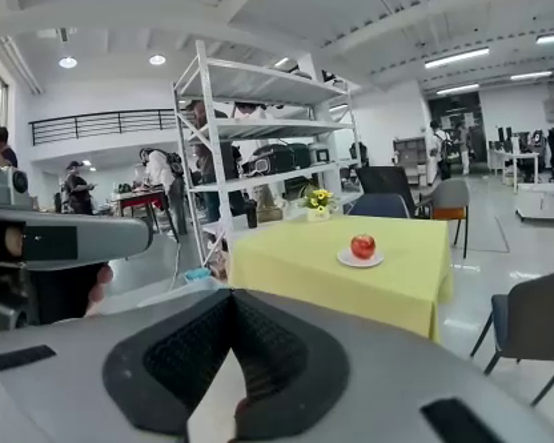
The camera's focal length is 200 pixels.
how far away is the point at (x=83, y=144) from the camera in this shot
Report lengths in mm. 4250 millimeters
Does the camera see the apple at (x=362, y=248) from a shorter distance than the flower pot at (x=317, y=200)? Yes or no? yes
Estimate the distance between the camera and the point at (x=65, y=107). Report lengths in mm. 3492 millimeters
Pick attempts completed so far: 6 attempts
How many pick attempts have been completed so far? 6 attempts
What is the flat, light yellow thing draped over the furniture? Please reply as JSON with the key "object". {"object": "tablecloth"}
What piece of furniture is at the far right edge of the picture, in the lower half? A dark chair
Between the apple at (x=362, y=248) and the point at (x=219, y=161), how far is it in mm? 912 millimeters
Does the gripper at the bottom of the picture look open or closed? It looks closed
